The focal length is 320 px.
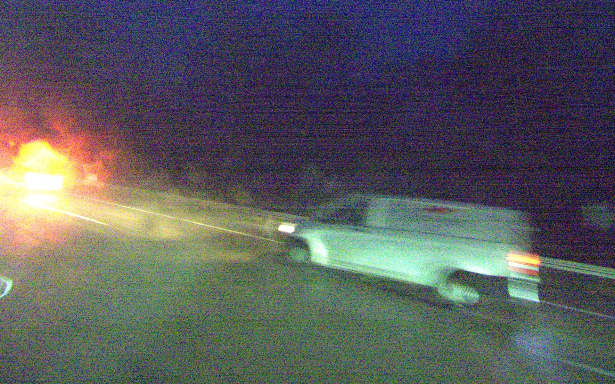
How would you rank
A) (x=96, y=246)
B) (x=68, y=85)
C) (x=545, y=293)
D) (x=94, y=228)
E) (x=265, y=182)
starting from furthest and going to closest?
(x=68, y=85)
(x=265, y=182)
(x=94, y=228)
(x=96, y=246)
(x=545, y=293)

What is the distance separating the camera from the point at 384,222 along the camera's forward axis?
628 centimetres

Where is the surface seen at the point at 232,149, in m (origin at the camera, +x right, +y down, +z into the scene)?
(-8.87, -5.71, 36.62)

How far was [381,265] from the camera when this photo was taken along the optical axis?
6.11 m

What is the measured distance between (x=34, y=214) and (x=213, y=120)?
1435 inches

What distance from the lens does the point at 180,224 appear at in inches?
462

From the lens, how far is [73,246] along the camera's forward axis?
6540 mm

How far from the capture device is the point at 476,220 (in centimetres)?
546

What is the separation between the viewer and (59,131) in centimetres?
4255

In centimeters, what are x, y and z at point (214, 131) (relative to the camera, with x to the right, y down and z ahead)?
(-1336, -939, 4463)

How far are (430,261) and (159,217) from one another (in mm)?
11645

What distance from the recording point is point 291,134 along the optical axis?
32031 millimetres

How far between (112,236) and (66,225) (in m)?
1.92

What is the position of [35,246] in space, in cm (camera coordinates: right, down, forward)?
(-523, 84, 605)

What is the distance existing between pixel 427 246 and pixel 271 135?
28.1 metres

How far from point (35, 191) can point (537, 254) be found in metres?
20.3

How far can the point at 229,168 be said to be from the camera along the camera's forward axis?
36550 mm

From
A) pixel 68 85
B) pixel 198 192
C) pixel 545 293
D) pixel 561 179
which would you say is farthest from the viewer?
pixel 68 85

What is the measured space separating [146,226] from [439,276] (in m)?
9.13

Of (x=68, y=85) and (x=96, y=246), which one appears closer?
(x=96, y=246)

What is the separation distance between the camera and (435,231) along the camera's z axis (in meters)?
5.74

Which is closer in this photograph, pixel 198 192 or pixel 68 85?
pixel 198 192

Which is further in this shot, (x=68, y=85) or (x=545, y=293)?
(x=68, y=85)
